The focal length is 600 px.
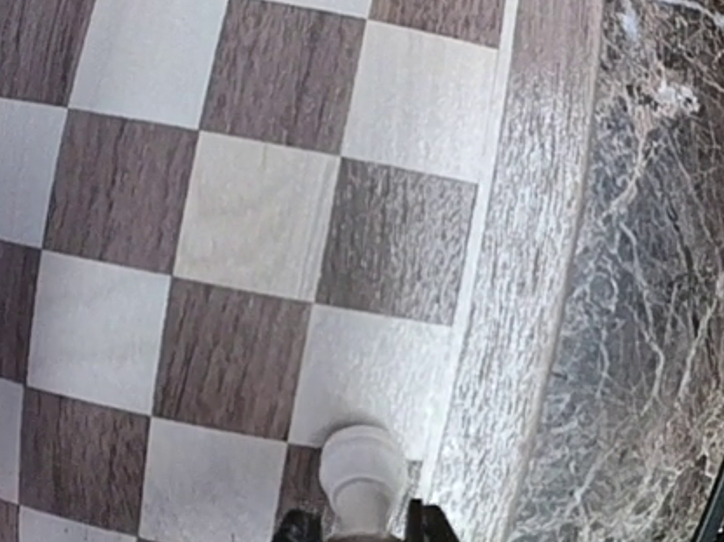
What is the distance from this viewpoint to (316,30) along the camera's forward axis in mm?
118

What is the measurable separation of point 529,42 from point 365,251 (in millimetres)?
60

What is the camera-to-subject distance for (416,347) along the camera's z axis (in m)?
0.12

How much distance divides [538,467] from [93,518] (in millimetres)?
115

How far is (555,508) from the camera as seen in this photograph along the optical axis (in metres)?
0.16

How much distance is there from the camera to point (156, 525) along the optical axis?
12.2 centimetres

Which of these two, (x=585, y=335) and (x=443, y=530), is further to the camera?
(x=585, y=335)

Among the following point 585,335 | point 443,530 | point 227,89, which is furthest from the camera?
point 585,335

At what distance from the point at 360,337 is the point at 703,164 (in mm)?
116

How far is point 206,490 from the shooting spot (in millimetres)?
122

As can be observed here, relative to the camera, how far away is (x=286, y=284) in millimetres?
121

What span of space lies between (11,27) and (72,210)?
0.05 meters

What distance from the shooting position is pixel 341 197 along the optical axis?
0.12 meters

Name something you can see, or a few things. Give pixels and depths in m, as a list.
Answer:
- cream-white pawn (363, 488): 0.106 m

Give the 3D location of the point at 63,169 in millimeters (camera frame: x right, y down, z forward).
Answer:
(-63, -20, 115)

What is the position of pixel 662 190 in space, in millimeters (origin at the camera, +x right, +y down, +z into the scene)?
(86, -21, 156)

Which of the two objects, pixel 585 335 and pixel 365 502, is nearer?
pixel 365 502

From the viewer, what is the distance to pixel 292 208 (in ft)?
0.40
